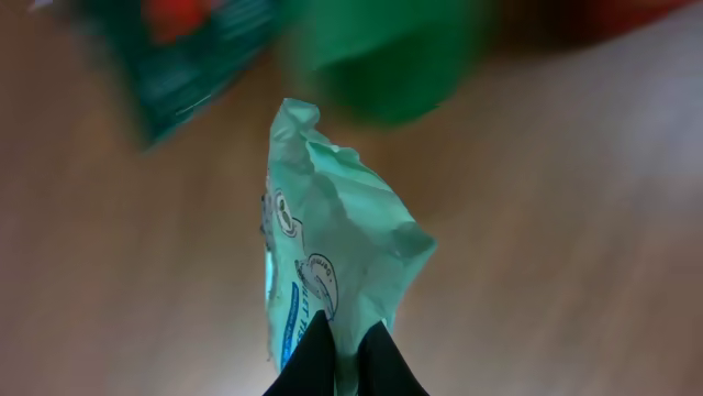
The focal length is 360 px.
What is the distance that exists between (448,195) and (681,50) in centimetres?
14.5

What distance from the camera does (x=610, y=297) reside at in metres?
0.204

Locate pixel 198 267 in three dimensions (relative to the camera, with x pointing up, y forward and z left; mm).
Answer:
(-49, 244, 103)

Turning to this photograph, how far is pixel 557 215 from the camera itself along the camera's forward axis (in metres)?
0.206

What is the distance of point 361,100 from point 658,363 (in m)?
0.230

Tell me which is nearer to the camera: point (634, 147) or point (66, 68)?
point (634, 147)

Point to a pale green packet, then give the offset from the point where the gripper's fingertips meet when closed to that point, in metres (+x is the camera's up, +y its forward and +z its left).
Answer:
(328,242), offset (0.024, -0.009, 0.004)

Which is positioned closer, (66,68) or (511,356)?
(511,356)

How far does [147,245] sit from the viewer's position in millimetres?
249

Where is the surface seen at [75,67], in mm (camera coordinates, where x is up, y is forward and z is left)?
(91, 249, 192)

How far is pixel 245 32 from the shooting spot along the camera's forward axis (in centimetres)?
22.4

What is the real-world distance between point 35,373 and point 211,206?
19.5 centimetres

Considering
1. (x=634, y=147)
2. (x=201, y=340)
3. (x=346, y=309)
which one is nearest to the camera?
(x=346, y=309)

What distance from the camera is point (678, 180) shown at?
0.196 m

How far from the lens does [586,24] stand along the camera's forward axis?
0.193 meters

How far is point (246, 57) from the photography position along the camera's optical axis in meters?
0.228

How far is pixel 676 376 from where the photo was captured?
20.1 centimetres

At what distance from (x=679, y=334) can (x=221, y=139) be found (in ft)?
0.976
